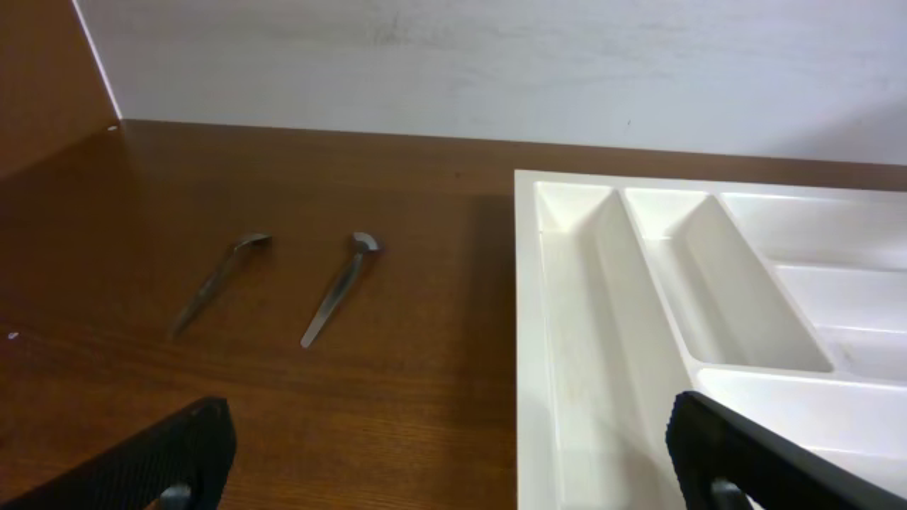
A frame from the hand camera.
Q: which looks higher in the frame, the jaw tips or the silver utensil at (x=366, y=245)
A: the silver utensil at (x=366, y=245)
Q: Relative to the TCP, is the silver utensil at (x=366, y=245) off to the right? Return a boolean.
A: false
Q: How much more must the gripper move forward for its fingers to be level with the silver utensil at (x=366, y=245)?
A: 30.3 cm
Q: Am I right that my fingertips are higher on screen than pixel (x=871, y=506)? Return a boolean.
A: true
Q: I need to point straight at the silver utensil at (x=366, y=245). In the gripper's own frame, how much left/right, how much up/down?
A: 8.0 cm to the left and 10.1 cm down
